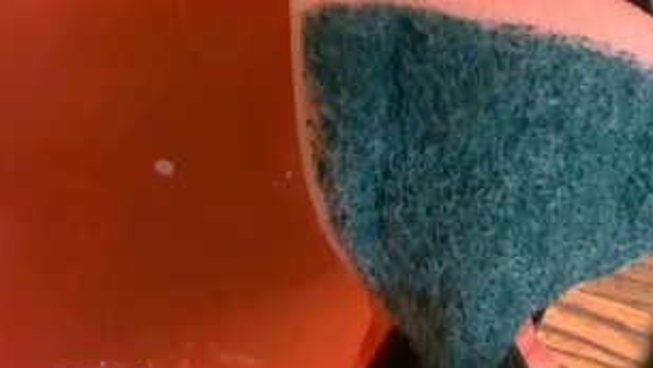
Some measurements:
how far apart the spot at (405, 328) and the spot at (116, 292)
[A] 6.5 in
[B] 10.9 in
[A]
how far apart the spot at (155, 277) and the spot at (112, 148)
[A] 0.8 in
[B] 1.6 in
[B]
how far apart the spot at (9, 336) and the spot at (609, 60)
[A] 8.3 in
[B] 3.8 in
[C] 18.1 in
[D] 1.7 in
[A]
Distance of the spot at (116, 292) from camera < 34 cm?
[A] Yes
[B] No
[A]
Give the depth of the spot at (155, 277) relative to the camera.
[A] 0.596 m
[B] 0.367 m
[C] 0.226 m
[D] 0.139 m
[C]
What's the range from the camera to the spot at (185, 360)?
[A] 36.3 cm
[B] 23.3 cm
[B]
